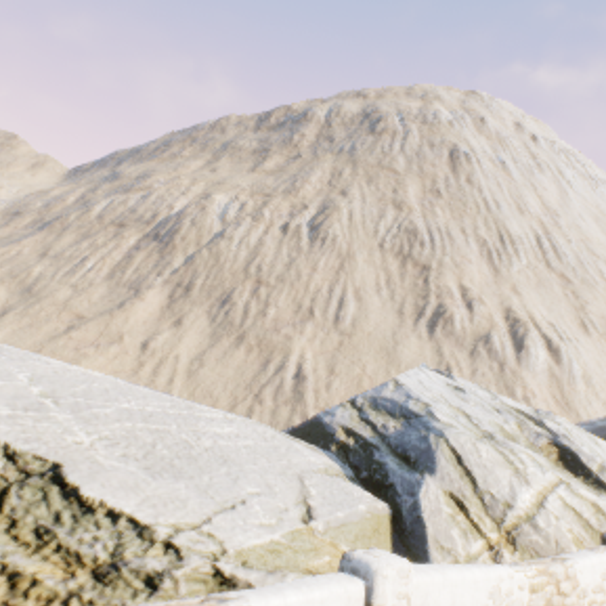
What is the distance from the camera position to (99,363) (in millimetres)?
43664

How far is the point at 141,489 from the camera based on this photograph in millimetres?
10333

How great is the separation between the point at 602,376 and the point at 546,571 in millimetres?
39004

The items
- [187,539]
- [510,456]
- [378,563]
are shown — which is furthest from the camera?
[510,456]

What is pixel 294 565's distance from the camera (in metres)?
10.6

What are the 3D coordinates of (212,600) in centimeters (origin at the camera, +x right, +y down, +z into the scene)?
(-88, 295, 693)

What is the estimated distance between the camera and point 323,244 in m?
56.5

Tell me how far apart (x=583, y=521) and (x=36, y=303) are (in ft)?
154

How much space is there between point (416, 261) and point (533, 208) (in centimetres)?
1828

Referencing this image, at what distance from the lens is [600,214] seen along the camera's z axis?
2826 inches

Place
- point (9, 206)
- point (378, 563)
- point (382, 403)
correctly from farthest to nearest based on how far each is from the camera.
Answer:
point (9, 206) > point (382, 403) > point (378, 563)

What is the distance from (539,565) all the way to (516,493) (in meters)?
2.70

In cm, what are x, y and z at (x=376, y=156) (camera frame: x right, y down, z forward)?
(813, -1608, 7185)

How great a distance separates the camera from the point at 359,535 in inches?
482

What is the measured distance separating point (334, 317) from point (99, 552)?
39.8 m

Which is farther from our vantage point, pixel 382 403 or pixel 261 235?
pixel 261 235

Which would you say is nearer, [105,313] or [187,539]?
[187,539]

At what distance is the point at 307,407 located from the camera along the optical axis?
132 ft

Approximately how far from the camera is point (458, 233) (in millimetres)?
59005

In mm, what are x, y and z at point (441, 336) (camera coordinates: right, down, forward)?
(9785, 2259, 46720)

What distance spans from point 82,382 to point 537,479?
8962mm

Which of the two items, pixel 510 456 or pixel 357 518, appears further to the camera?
pixel 510 456

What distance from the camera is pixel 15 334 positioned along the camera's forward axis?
47.2 metres
